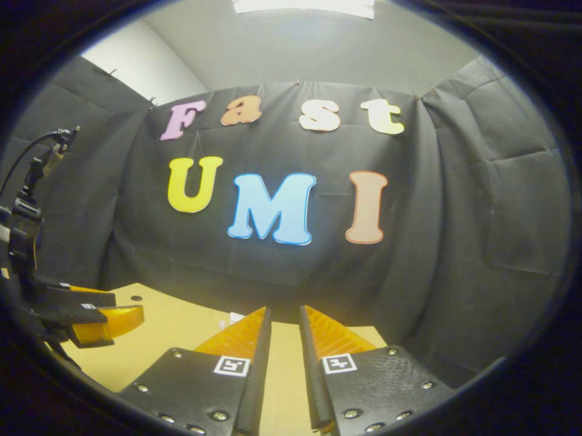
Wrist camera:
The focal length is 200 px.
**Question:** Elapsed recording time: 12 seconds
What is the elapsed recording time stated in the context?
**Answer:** 12 seconds

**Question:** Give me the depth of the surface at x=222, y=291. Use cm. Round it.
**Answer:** 73 centimetres, roughly.

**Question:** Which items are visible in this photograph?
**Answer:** Colourful letters on a black cloth backdrop, a pale yellow surface, robotic grippers and a ceiling light are visible.

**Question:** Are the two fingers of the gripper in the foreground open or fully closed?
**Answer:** The two fingers are open, with a gap between them.

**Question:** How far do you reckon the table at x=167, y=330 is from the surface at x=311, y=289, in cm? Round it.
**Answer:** Close to 54 centimetres.

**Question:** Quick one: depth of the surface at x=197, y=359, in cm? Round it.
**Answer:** The depth is 6 centimetres.

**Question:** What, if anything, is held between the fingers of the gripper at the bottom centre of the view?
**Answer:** Nothing is held.

